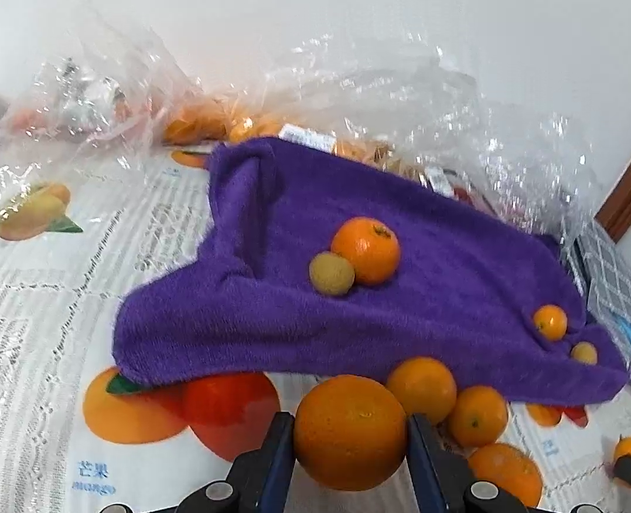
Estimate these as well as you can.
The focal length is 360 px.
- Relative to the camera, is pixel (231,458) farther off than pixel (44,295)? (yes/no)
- no
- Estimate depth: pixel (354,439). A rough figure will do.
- Roughly 4 inches from the viewpoint.
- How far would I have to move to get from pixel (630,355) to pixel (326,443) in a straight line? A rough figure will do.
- Roughly 15 inches.
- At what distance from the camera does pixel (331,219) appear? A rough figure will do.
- Roughly 11 inches from the viewpoint.
